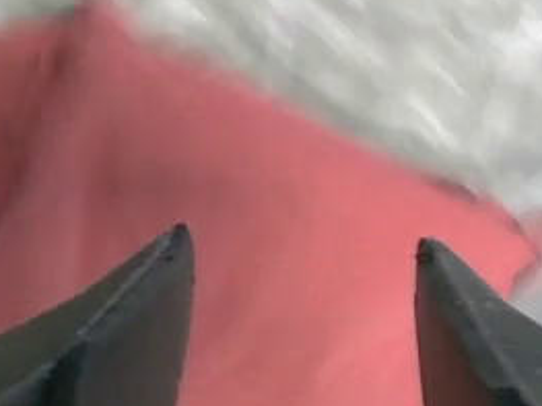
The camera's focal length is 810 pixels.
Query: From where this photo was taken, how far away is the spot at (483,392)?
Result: ~8.0 cm.
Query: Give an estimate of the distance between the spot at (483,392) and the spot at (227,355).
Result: ~21.0 cm.
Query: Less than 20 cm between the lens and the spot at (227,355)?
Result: Nope.
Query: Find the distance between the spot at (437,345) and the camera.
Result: ~11.4 cm.
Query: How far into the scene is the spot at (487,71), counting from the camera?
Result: ~38.7 cm.
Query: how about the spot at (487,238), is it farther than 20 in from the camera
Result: Nope.
